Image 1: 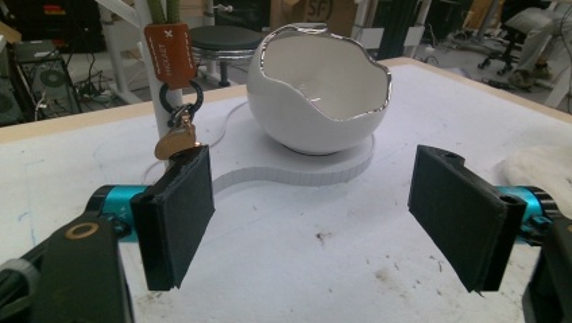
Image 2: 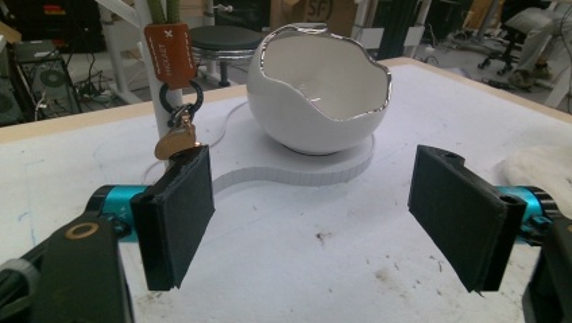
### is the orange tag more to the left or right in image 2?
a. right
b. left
b

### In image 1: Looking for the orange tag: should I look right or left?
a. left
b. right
a

